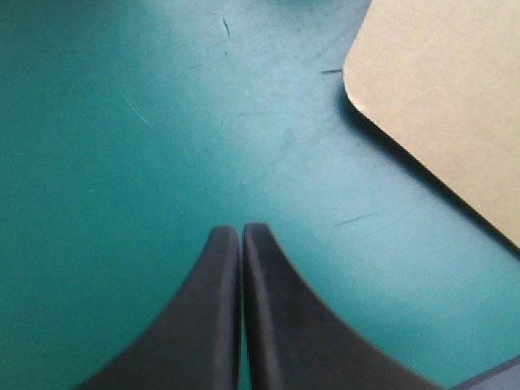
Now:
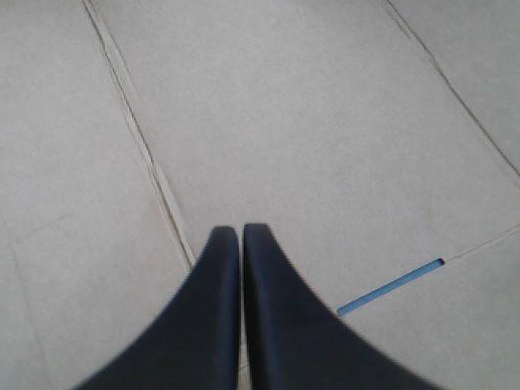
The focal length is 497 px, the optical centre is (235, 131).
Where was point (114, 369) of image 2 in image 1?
on the gripper
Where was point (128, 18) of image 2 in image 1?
out of view
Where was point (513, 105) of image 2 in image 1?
out of view
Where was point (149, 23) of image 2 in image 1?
out of view
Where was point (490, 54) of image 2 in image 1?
out of view
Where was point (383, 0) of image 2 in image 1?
out of view
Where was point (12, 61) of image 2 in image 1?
out of view
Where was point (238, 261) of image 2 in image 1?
on the gripper
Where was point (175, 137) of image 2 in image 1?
out of view
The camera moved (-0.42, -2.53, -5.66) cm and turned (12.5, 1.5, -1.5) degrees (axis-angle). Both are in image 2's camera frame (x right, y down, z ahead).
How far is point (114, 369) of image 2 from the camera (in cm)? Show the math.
Match in image 1: it moves with the camera, so can't triangulate
Estimated depth ≈ 6.5 cm
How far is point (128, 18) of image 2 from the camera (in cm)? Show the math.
Match in image 1: out of view, so can't triangulate
Estimated depth ≈ 33.7 cm
